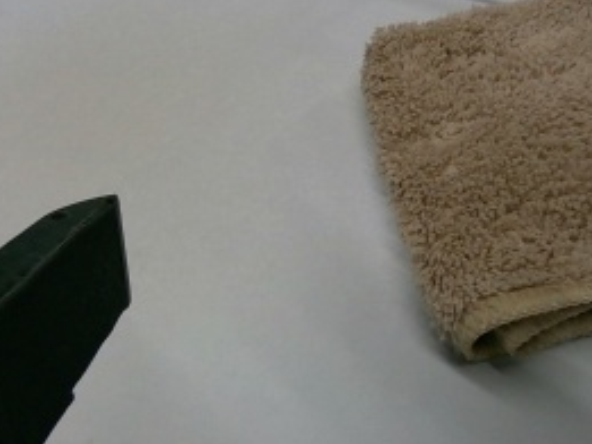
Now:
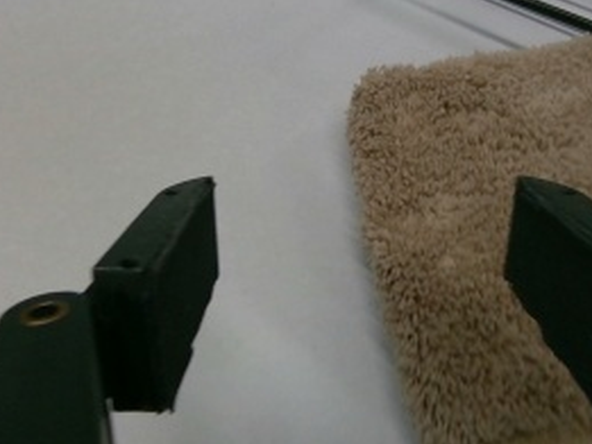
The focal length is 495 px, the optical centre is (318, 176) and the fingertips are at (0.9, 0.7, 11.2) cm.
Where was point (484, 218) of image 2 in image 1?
[483, 133]
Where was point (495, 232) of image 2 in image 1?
[494, 142]
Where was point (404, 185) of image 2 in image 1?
[412, 116]
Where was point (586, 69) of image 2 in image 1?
[576, 9]
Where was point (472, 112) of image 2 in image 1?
[472, 55]
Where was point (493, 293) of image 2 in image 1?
[492, 189]
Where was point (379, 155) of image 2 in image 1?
[389, 95]
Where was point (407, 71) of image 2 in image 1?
[411, 27]
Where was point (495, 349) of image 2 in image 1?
[495, 232]
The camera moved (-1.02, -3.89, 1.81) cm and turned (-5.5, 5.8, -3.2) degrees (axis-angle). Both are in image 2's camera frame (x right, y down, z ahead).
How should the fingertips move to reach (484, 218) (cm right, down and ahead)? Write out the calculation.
Same point in image 1: (483, 133)
Lens distortion: small
Without the rotation = (483, 133) rotated by (5.5, -5.8, 3.2) degrees = (434, 94)
Parallax in y = 94 - 218 = -124 px
Pixels from centre = 94 - 176 = -82 px
Depth = (focal length * move down - pixels from centre * move ahead) / parallax = (495 * (-3.89) - (-82) * 1.81) / (-124) = (-1925.55 - (-148.42)) / (-124) = -1777.13 / (-124) = 14.3 cm
Right of the camera = (x - centre x) * depth / focal length = (484 - 318) * 14.3 / 495 = 4.8 cm
Down from the camera = (y - centre y) * depth / focal length = (218 - 176) * 14.3 / 495 = 1.2 cm
From the fingertips = (right, down, depth) - fingertips = (4.8, 1.2, 14.3) - (0.9, 0.7, 11.2) = (3.9, 0.5, 3.1) cm
If I closed now, would that point be between the fingertips? no
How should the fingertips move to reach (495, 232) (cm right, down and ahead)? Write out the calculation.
Same point in image 1: (494, 142)
Lens distortion: small
Without the rotation = (494, 142) rotated by (5.5, -5.8, 3.2) degrees = (444, 104)
Parallax in y = 104 - 232 = -128 px
Pixels from centre = 104 - 176 = -72 px
Depth = (focal length * move down - pixels from centre * move ahead) / parallax = (495 * (-3.89) - (-72) * 1.81) / (-128) = (-1925.55 - (-130.32)) / (-128) = -1795.23 / (-128) = 14.0 cm
Right of the camera = (x - centre x) * depth / focal length = (495 - 318) * 14.0 / 495 = 5.0 cm
Down from the camera = (y - centre y) * depth / focal length = (232 - 176) * 14.0 / 495 = 1.6 cm
From the fingertips = (right, down, depth) - fingertips = (5.0, 1.6, 14.0) - (0.9, 0.7, 11.2) = (4.1, 0.9, 2.8) cm
If I closed now, would that point be between the fingertips? no
